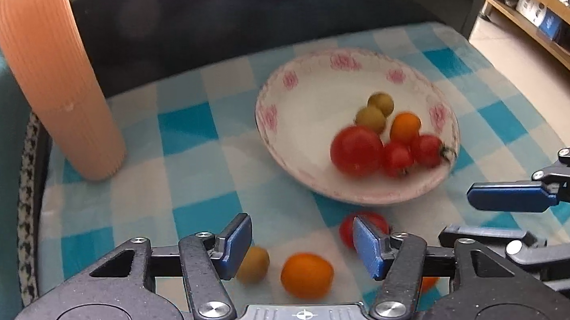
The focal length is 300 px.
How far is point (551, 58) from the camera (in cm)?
102.8
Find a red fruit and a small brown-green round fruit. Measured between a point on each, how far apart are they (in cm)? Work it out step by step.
Red fruit: pixel (357, 147), depth ≈ 22.2 cm
Small brown-green round fruit: pixel (370, 117), depth ≈ 25.9 cm
Difference in the image plane ≈ 3.3 cm
Depth difference = 25.9 − 22.2 = 3.7 cm
Distance = √(difference in the image plane² + depth difference²) = √(3.3² + 3.7²) = 5.0 cm
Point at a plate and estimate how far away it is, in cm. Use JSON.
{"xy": [315, 95], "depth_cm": 29.8}
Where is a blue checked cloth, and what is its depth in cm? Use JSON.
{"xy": [199, 166], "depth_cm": 25.3}
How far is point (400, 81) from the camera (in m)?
0.304
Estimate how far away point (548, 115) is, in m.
0.794
